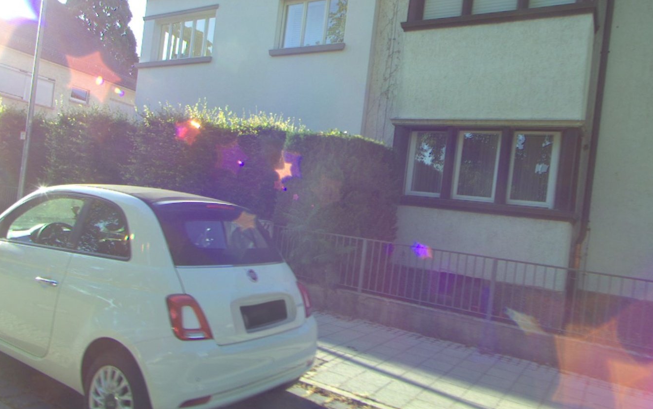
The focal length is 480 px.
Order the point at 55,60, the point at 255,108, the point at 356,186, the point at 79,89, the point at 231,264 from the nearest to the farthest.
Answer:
the point at 231,264 < the point at 356,186 < the point at 255,108 < the point at 55,60 < the point at 79,89

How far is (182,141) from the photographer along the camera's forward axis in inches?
357

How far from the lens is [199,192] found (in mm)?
9340

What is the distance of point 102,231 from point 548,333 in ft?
18.0

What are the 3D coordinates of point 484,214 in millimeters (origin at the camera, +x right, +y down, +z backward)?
(2653, 167, -8078)

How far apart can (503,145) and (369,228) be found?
258 centimetres

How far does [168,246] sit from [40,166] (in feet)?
40.7

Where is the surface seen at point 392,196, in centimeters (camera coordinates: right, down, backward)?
(114, -13, -831)

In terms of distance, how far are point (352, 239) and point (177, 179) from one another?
12.9 ft

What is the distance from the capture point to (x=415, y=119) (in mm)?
8781

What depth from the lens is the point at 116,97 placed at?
2807 cm

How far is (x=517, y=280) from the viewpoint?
25.3 feet

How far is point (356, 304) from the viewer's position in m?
6.83

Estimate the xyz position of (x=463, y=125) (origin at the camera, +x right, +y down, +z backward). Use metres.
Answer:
(2.36, -1.31, -8.32)

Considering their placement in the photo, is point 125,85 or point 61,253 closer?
point 61,253

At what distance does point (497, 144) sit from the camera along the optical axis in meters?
8.92

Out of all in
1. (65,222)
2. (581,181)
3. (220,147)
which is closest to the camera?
(65,222)

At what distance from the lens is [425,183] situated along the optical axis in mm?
9642

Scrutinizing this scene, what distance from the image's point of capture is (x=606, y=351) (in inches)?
204

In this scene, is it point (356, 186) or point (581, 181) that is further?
point (581, 181)

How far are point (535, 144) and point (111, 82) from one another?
82.0ft

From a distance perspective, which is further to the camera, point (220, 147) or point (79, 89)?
point (79, 89)

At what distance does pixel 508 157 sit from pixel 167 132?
625 cm
